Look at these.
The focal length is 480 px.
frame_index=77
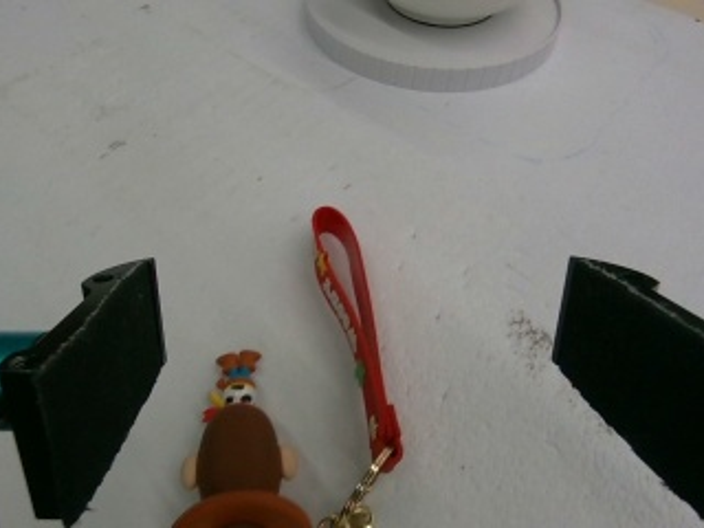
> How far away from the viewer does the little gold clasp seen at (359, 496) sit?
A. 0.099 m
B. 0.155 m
B. 0.155 m
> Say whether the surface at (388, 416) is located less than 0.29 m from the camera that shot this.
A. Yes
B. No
A. Yes
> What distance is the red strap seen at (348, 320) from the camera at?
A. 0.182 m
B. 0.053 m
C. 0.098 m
A. 0.182 m
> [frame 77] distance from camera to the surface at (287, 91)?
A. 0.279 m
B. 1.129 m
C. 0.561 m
A. 0.279 m
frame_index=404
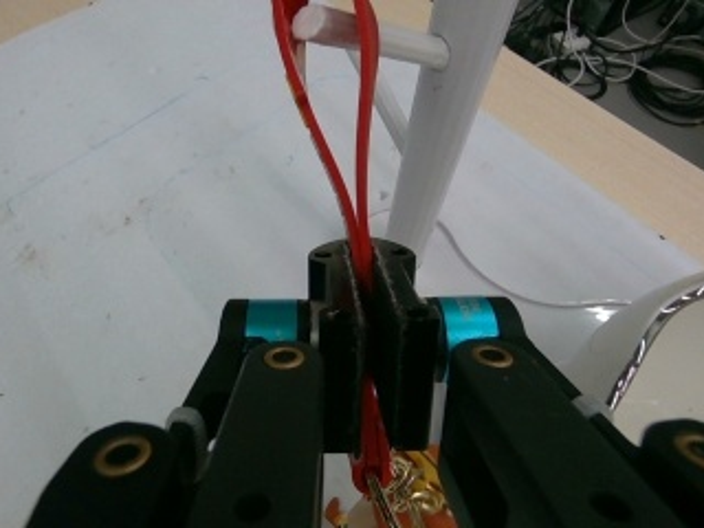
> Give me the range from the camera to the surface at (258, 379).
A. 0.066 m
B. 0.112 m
A. 0.066 m
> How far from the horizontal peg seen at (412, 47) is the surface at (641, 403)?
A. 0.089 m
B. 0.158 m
B. 0.158 m
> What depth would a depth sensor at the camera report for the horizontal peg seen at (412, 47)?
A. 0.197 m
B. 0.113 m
B. 0.113 m
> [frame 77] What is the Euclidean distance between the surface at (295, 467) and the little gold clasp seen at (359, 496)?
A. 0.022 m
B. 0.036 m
A. 0.022 m
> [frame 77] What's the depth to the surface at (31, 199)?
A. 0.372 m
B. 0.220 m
B. 0.220 m
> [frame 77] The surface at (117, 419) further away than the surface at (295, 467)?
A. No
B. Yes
A. No
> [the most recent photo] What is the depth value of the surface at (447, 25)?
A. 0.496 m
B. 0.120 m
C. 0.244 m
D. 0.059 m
B. 0.120 m
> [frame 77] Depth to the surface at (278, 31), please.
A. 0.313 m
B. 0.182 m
A. 0.313 m
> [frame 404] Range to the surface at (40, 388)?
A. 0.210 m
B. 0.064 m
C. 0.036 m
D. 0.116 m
A. 0.210 m
